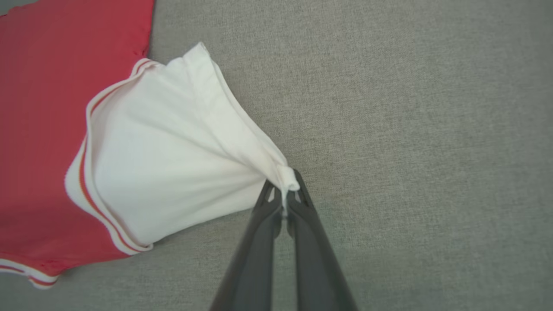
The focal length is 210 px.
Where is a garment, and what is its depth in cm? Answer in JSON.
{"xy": [177, 158], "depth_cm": 12.2}
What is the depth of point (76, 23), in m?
0.201
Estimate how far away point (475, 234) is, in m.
0.129
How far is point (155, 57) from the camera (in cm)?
17.9
